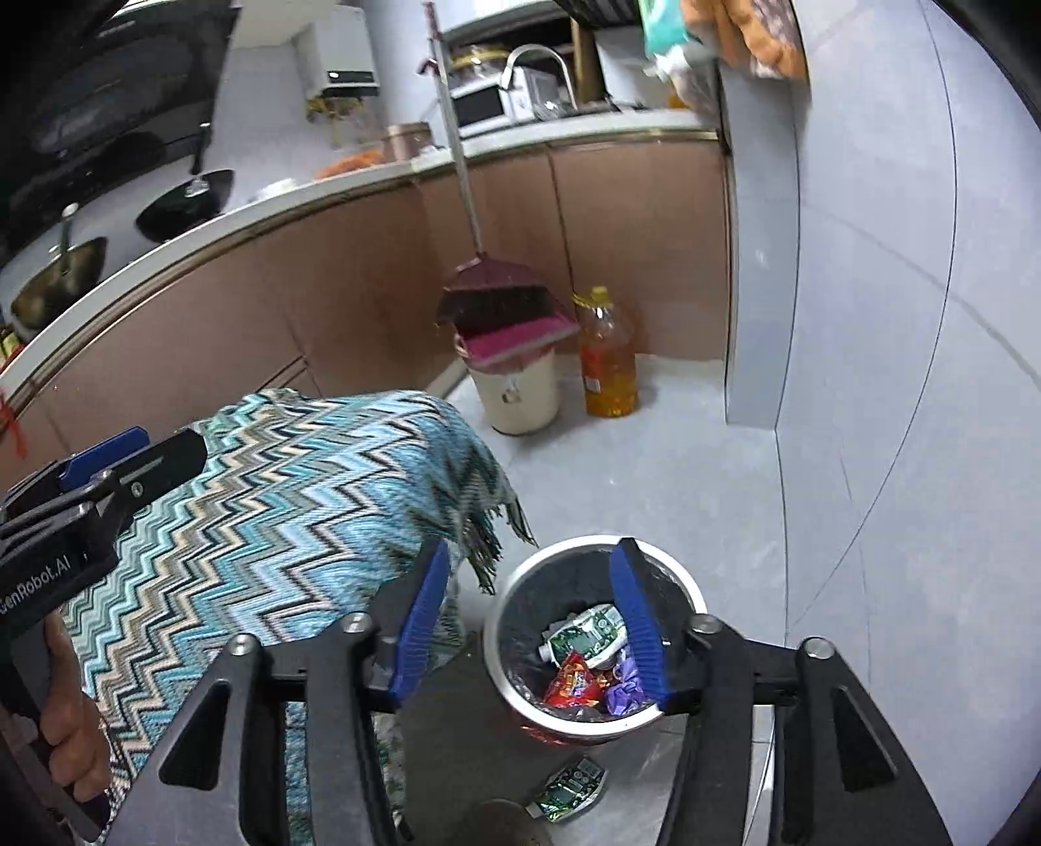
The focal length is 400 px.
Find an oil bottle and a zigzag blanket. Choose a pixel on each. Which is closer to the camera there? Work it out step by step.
Oil bottle: at (605, 339), depth ≈ 97.8 cm
Zigzag blanket: at (316, 500), depth ≈ 31.5 cm
Depths: 31.5 < 97.8
Answer: zigzag blanket
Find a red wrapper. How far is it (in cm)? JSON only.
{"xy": [576, 685], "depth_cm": 43.3}
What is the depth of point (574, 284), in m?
1.099
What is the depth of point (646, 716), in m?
0.303
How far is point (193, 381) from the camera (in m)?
0.564
